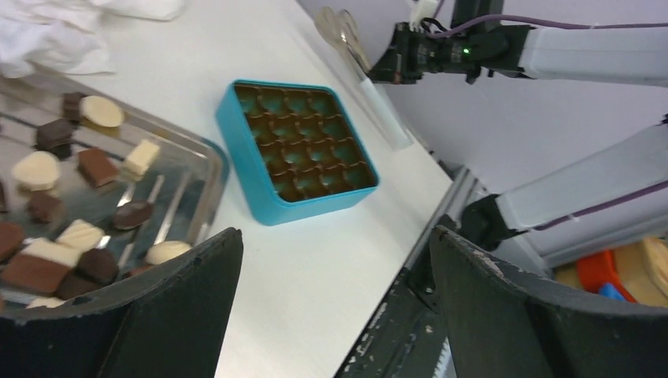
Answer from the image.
If the hand sits mid-frame, which side of it, right or left, has more room to spare because of the chocolate at (98, 171)? Format: JSON
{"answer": "right"}
If I add a logo on one half, which half makes it overlap the chocolate at (98, 171), right or left? Format: JSON
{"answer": "left"}
